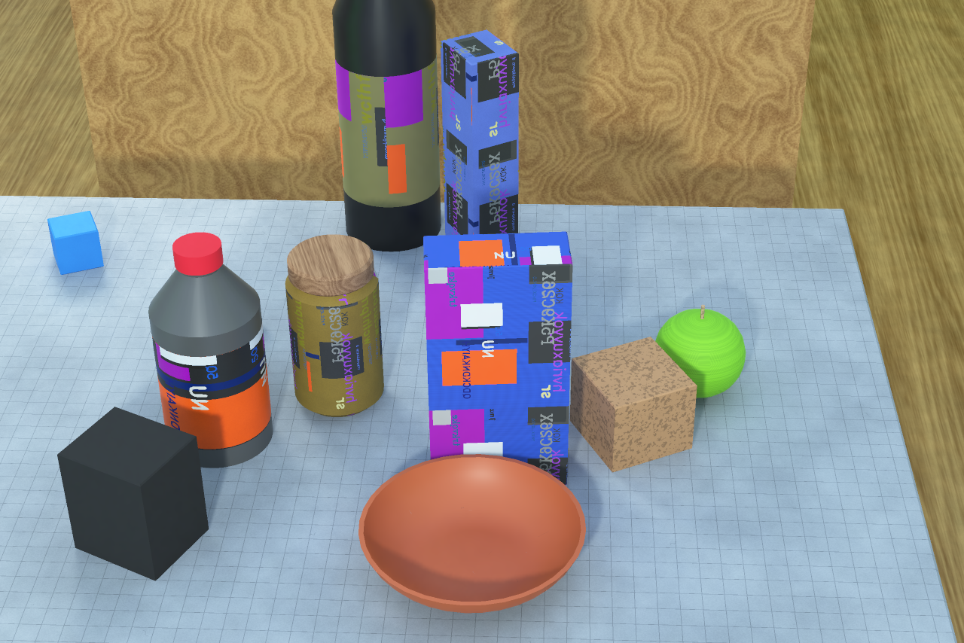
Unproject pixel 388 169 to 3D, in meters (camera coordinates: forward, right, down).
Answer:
(1.257, -0.070, -0.115)

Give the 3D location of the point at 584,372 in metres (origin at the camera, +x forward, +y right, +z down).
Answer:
(1.076, 0.066, 0.033)

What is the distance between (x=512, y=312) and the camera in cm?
98.6

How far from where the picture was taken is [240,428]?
107.0 cm

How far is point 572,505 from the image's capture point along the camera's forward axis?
3.285 feet

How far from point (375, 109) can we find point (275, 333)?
0.182m

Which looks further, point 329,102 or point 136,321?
point 329,102

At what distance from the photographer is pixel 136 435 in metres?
0.989

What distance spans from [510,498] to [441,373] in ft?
0.303

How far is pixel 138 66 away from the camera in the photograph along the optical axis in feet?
5.448

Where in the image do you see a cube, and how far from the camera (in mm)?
(75, 242), 1263 mm

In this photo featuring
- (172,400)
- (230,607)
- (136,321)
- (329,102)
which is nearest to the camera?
(230,607)

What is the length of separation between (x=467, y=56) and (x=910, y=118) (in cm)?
194.1

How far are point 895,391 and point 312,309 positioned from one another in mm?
1377

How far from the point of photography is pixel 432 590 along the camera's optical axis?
3.211 ft

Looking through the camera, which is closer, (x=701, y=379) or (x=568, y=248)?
(x=568, y=248)

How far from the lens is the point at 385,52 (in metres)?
1.203

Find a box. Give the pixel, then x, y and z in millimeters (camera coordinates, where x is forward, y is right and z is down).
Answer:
(632,403), at (1048, 94, 52)

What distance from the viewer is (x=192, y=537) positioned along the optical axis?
1.016m
